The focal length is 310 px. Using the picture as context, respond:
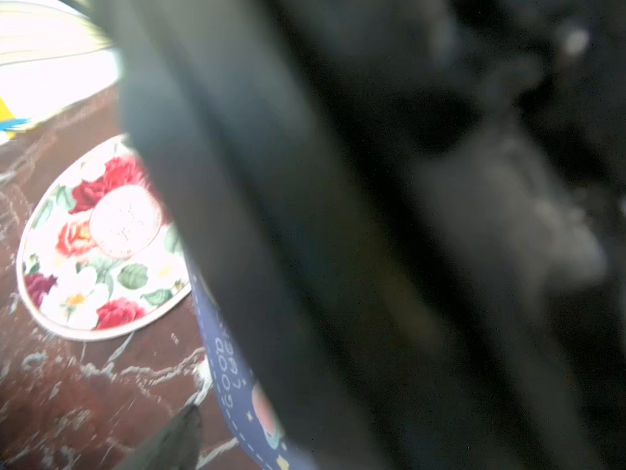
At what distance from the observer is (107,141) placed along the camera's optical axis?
1.053 feet

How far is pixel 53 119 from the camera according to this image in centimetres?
35.1

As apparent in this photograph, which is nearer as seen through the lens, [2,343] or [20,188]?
[2,343]

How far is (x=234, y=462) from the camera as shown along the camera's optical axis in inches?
7.54

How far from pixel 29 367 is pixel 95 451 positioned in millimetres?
81

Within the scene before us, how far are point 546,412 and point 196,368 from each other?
0.230 metres

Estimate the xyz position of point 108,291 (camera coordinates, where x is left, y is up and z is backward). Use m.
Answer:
(0.151, -0.040, -0.253)

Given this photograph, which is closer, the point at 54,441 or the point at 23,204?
the point at 54,441

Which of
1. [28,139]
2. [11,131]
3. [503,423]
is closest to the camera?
[503,423]

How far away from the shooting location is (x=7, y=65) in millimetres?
340

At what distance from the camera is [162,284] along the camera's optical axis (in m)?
0.247

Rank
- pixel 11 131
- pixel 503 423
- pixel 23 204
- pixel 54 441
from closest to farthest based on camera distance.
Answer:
pixel 503 423
pixel 54 441
pixel 23 204
pixel 11 131

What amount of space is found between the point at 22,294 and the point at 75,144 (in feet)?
0.457

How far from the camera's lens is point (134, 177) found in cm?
29.6

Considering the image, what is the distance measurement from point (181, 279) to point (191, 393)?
0.076 metres

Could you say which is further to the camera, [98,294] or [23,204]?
[23,204]

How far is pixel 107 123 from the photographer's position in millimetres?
334

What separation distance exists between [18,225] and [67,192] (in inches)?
1.83

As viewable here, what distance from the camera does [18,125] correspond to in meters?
0.375

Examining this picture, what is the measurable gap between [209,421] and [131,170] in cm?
21.3

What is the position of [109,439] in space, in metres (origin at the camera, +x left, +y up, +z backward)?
(0.128, -0.122, -0.213)

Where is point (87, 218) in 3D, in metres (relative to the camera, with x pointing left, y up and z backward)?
(0.187, 0.013, -0.287)

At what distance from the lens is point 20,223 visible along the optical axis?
30.1cm
